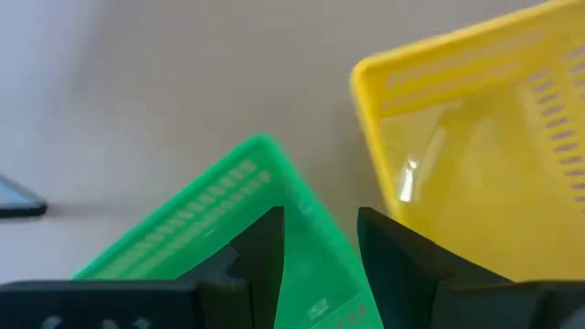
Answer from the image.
**Question:** If the yellow basket seen at (475, 164) is the target, which direction of camera turn would worsen the aim, left or right?
**Answer:** left

**Question:** Does hugging the left side of the frame give more or less clearance from the yellow basket seen at (475, 164) than hugging the right side?
**Answer:** more

